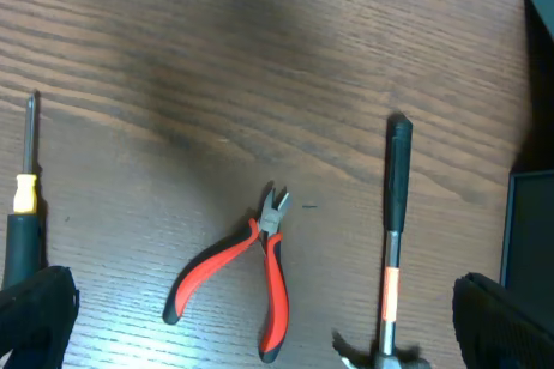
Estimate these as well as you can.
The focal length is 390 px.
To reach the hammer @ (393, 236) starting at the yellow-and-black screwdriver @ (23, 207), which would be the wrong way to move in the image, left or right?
left
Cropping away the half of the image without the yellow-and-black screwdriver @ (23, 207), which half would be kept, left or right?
left
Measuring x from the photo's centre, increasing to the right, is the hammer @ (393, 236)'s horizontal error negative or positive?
positive
